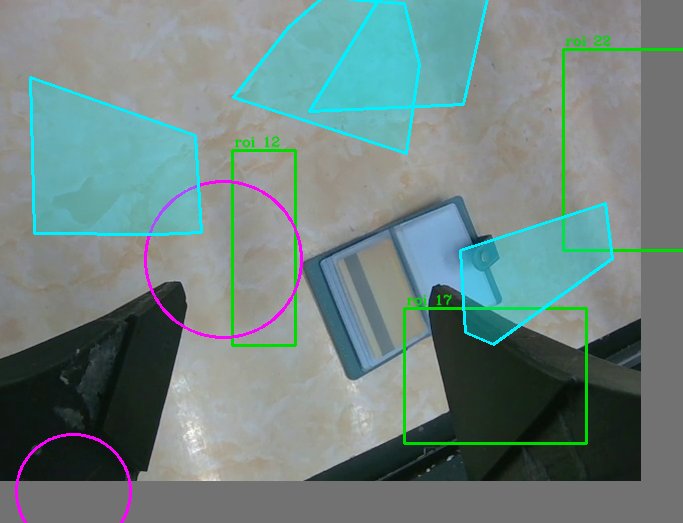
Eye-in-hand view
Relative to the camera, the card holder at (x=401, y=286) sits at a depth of 14.4 in.
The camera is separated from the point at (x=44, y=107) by 11.5 in.
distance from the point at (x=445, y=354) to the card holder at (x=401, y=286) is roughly 9.3 in
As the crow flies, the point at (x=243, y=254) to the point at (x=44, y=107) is 6.8 in.
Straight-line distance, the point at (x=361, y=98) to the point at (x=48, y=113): 9.7 in.
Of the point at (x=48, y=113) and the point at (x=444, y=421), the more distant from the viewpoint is the point at (x=444, y=421).
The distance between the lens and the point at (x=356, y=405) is 13.9 in.
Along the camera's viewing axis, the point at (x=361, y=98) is 15.2 in out.
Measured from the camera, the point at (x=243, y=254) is 13.1 in away.
